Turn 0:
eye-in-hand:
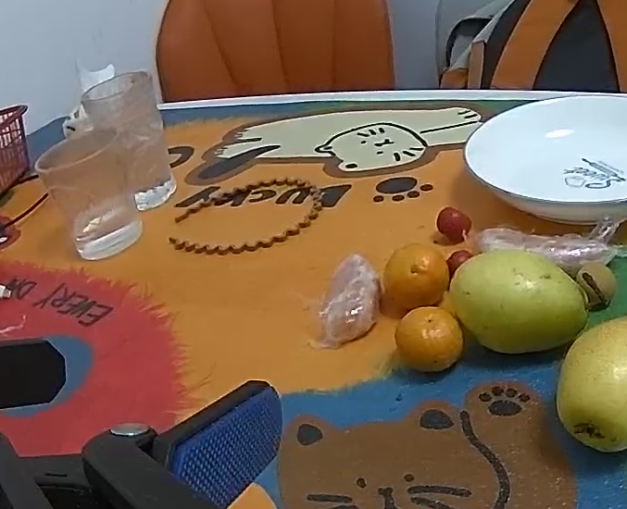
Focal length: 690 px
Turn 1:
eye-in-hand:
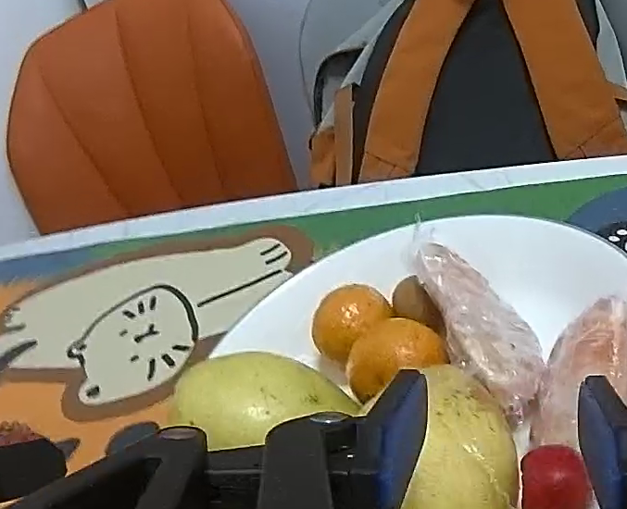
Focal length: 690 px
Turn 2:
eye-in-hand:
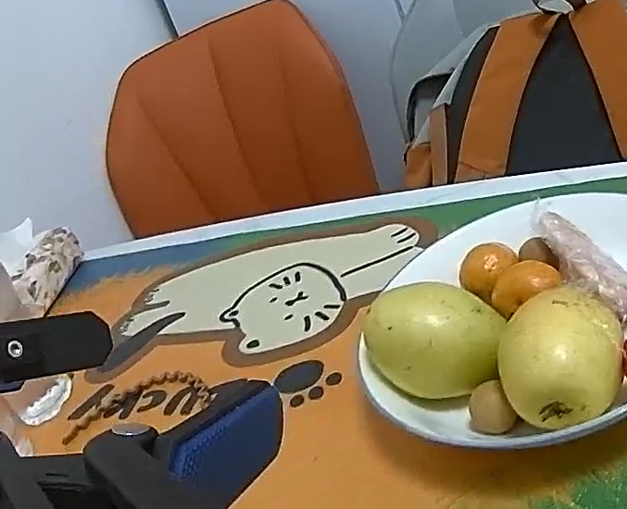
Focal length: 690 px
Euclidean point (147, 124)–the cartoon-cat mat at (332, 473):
101.5 cm
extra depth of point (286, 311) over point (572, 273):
19.4 cm
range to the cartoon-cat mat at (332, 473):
37.5 cm
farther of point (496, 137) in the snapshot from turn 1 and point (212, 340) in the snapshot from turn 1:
point (496, 137) in the snapshot from turn 1
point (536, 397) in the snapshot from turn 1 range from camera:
23.8 cm
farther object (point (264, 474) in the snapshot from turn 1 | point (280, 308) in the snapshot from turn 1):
point (280, 308) in the snapshot from turn 1
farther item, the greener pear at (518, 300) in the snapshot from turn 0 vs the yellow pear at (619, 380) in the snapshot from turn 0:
the greener pear
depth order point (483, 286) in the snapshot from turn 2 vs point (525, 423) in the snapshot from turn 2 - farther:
point (483, 286) in the snapshot from turn 2
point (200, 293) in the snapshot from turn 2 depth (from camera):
64.5 cm
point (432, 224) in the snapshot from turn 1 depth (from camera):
33.9 cm
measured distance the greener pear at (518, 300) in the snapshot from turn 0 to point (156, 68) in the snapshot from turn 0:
116.6 cm
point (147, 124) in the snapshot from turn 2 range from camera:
126.7 cm
